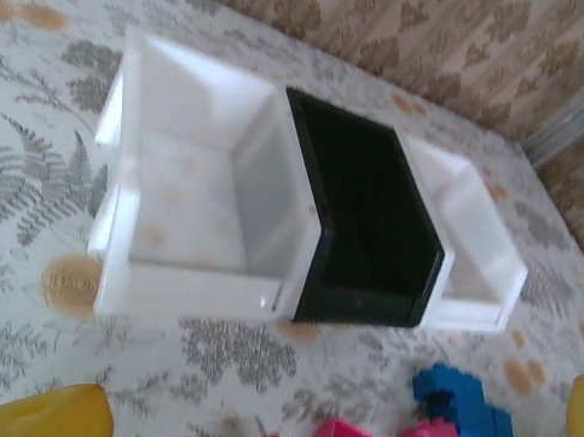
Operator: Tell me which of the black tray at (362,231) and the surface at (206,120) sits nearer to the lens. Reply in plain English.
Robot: It looks like the surface at (206,120) is nearer.
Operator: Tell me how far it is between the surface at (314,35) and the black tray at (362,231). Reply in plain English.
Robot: Just about 31.7 centimeters.
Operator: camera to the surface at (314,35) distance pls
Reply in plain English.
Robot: 63.0 centimeters, roughly.
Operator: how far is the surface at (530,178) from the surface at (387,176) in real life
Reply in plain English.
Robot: 50.6 centimeters or so.
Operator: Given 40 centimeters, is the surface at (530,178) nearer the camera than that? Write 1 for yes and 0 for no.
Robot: 0
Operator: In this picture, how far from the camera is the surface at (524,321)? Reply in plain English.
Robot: I'd estimate 52.2 centimeters.
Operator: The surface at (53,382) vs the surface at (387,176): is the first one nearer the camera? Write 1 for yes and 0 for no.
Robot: 1
